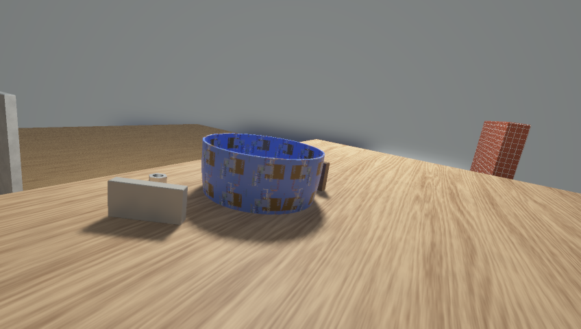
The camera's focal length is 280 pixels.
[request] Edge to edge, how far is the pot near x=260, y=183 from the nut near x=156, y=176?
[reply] 6 cm
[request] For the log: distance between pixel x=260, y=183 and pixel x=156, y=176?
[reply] 20 cm
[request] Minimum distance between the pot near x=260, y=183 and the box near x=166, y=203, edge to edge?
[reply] 6 cm
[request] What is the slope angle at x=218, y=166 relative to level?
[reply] 88 deg
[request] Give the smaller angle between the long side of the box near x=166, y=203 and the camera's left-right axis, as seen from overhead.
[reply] 1 deg
